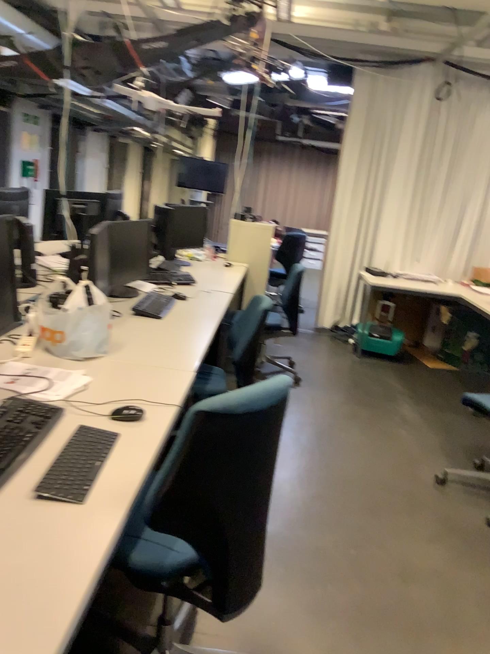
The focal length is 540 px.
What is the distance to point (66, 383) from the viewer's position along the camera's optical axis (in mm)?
1801

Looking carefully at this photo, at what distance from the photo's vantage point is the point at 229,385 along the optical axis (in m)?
3.03

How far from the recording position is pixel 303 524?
243cm

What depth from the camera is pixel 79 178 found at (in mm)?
3947

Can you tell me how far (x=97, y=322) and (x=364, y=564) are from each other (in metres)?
1.46

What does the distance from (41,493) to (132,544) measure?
1.03 ft

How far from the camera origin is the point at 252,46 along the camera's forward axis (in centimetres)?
283

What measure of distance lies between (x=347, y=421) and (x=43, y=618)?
9.74 ft

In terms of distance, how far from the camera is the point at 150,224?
3.69m

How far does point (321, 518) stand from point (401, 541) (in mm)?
357

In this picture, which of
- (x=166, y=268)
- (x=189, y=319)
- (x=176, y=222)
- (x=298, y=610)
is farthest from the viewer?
(x=176, y=222)

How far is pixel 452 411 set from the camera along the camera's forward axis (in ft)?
13.4

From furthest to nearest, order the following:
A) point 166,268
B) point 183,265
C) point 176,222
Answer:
point 176,222 > point 183,265 > point 166,268

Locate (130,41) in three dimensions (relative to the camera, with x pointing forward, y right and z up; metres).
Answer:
(3.31, -0.71, 1.73)

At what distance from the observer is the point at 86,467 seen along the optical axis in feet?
4.27

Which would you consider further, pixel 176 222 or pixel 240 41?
pixel 176 222

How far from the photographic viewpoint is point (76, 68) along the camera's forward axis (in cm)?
350

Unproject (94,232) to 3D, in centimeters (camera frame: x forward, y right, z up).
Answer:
(237, -66, 40)

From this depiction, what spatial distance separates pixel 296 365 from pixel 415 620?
9.20 ft

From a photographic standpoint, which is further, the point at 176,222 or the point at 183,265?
the point at 176,222

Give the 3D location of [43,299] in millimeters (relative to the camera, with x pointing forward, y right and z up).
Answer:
(2137, -798, 103)

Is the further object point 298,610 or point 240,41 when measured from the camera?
point 240,41

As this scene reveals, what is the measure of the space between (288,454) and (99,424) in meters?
1.73
